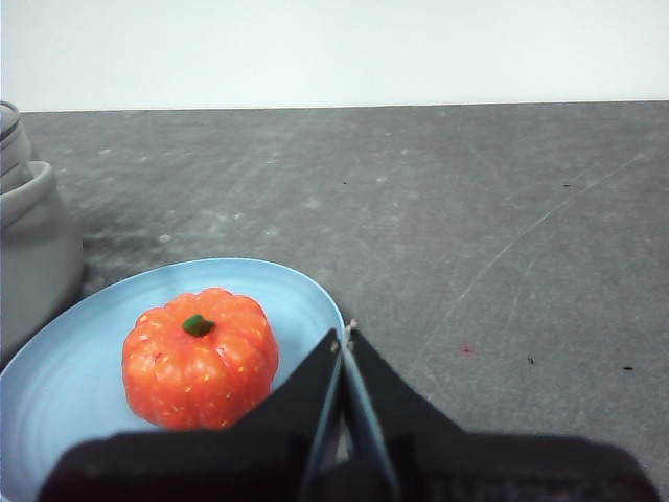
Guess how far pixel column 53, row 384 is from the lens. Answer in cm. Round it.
29 cm from the camera.

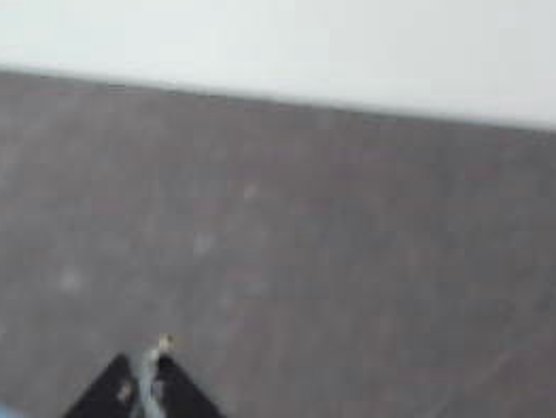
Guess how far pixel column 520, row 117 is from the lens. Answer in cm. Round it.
79 cm from the camera.

